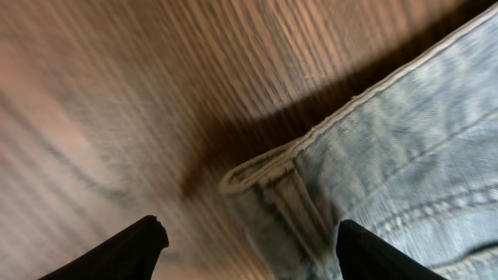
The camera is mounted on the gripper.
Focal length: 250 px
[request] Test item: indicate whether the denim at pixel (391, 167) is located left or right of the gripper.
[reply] right
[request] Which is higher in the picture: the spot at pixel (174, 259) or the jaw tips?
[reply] the jaw tips
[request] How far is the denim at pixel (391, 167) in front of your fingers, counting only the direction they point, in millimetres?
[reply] approx. 22 millimetres
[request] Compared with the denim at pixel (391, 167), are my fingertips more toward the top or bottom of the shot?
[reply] bottom
